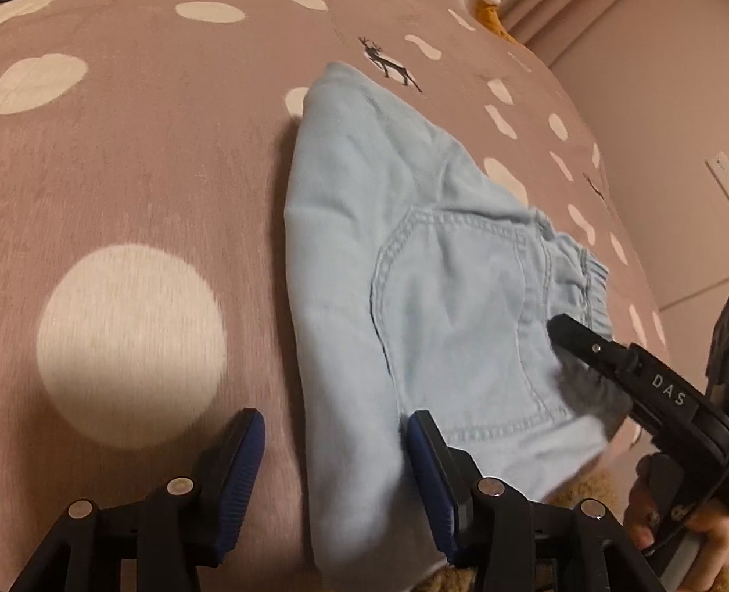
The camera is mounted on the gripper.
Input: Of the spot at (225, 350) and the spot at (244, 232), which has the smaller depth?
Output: The spot at (225, 350)
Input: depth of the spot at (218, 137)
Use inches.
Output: 6.2 inches
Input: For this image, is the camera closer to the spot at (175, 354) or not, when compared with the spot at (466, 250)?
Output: Yes
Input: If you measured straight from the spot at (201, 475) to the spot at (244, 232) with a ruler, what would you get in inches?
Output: 3.9 inches
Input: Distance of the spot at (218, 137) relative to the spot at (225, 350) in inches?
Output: 4.4 inches
